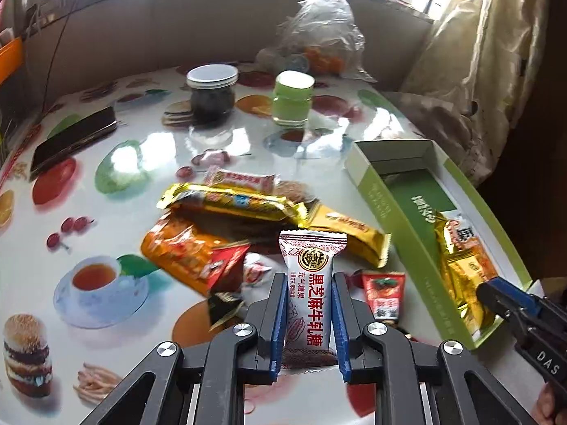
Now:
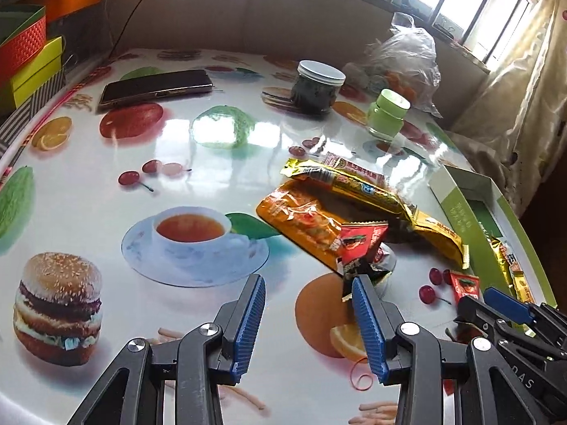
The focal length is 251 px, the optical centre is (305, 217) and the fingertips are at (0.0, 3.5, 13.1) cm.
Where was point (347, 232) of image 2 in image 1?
[217, 256]
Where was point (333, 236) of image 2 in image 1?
[203, 262]
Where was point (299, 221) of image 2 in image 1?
[173, 253]
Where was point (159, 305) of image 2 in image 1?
[80, 345]
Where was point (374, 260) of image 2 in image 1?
[246, 281]
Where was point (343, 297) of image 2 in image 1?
[211, 326]
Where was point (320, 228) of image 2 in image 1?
[191, 257]
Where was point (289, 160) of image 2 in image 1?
[170, 188]
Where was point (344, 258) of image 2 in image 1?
[209, 286]
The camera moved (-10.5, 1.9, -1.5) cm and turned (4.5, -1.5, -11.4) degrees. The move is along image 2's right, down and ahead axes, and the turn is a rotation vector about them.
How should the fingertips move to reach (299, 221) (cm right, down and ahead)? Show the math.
Match in image 1: (173, 253)
Lens distortion: too large to triangulate
Depth ~ 20.0 cm
Right of the camera = (x - centre x) * depth / focal length = (299 - 305) * 20.0 / 251 = -0.5 cm
Down from the camera = (y - centre y) * depth / focal length = (221 - 217) * 20.0 / 251 = 0.3 cm
Offset = (right, down, depth) - fingertips = (-0.5, 0.3, 20.0) - (0.0, 3.5, 13.1) = (-0.5, -3.2, 6.9) cm
Between the fingers? no
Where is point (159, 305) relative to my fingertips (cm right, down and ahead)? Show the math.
Match in image 1: (80, 345)
Lens distortion: too large to triangulate
Depth ~ 13.2 cm
Right of the camera ~ -9.3 cm
Down from the camera ~ 5.6 cm
Offset = (right, down, depth) - fingertips = (-9.3, 5.6, 13.2) - (0.0, 3.5, 13.1) = (-9.3, 2.1, 0.1) cm
Between the fingers? no
